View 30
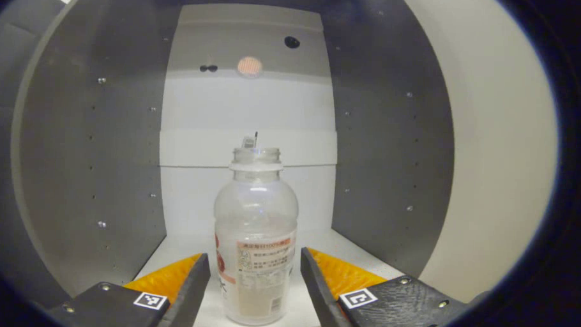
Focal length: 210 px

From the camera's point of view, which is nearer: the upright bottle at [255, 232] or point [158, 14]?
upright bottle at [255, 232]
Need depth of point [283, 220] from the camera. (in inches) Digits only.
5.4
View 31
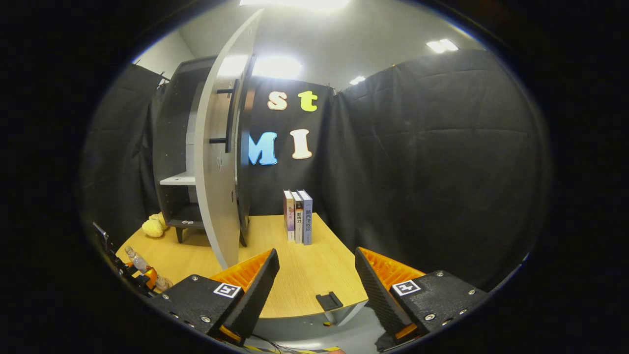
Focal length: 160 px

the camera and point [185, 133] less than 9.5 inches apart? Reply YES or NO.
NO
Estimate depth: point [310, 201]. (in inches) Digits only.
23.9
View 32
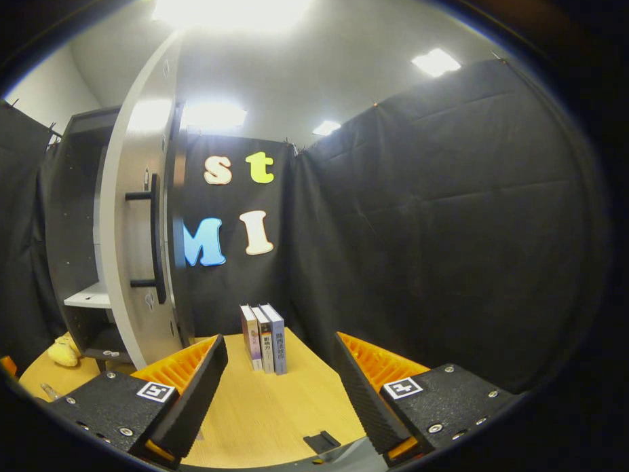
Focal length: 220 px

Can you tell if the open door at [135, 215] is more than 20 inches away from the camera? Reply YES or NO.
NO
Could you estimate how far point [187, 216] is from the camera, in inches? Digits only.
42.6
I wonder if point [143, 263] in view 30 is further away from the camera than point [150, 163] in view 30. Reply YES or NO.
NO
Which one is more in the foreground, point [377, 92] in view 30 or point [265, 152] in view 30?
point [265, 152] in view 30
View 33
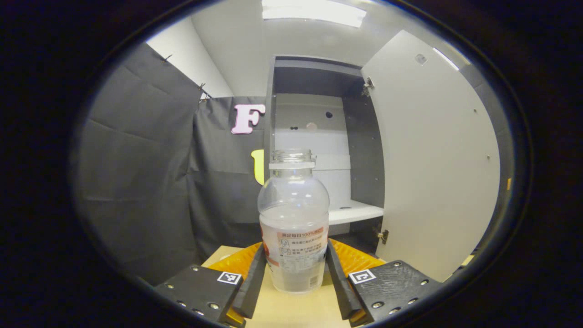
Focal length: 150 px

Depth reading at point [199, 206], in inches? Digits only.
24.5
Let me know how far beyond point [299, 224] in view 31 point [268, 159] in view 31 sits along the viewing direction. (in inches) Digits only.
21.9
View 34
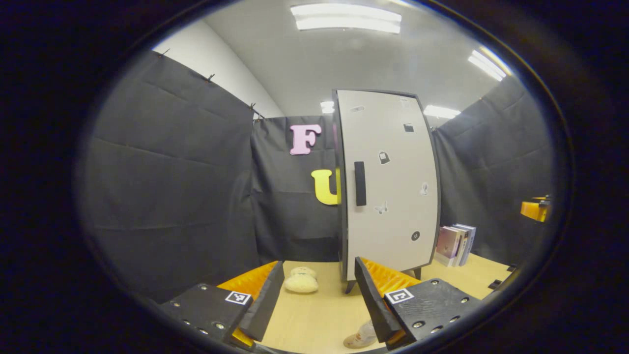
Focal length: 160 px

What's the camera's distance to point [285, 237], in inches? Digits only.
41.3
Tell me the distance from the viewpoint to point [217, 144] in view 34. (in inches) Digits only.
35.6
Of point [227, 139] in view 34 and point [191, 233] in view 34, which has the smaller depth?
point [191, 233] in view 34
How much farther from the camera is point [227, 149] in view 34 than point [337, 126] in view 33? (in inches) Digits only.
19.6
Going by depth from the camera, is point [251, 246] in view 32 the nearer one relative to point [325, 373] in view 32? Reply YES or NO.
NO
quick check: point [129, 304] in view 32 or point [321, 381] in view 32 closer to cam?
point [129, 304] in view 32
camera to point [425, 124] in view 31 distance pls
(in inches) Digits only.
23.6
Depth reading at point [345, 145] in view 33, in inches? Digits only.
19.7
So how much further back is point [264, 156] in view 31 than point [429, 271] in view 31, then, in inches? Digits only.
26.7
